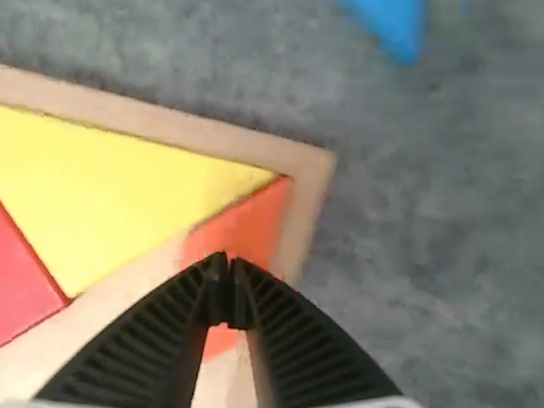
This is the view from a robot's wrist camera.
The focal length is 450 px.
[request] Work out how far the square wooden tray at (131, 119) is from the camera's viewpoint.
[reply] Looks like 123 millimetres.
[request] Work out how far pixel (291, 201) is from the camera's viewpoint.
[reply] Looks like 129 millimetres.
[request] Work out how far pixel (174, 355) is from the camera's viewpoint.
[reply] Looks like 89 millimetres.
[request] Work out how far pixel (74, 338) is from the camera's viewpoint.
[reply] Looks like 138 millimetres.
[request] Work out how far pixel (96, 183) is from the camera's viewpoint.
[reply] Looks like 126 millimetres.
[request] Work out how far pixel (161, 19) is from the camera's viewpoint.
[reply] Looks like 128 millimetres.
